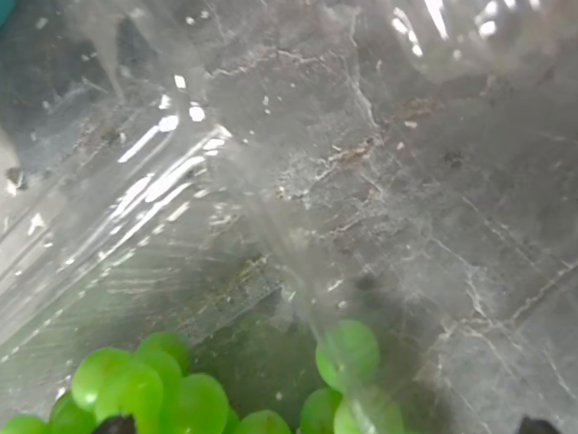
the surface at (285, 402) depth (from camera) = 18.9 cm
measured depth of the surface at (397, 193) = 16.6 cm
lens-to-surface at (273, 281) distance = 19.0 cm
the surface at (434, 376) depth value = 16.2 cm
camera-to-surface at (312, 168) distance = 18.2 cm
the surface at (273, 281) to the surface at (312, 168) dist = 4.0 cm
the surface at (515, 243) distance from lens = 14.8 cm
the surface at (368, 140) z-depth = 17.0 cm
